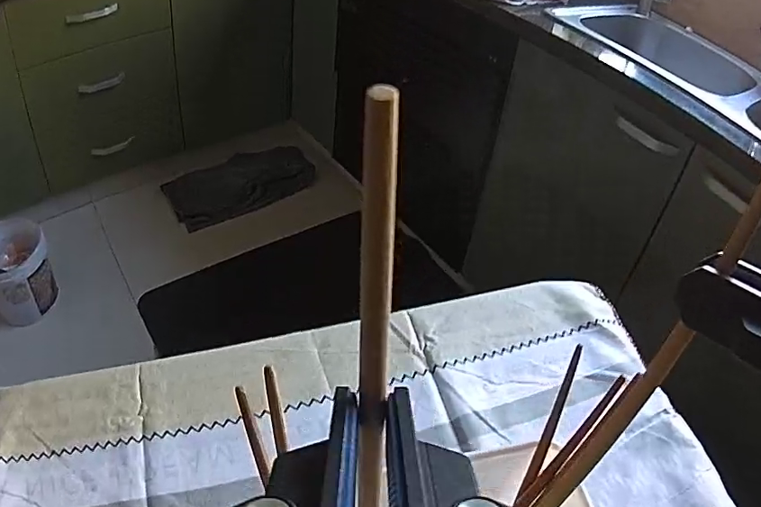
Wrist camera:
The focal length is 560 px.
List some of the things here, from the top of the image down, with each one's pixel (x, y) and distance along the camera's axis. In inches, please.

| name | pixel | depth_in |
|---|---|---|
| stainless steel sink | [669, 49] | 42.3 |
| dark floor mat | [246, 183] | 70.1 |
| dark floor mat | [308, 279] | 59.5 |

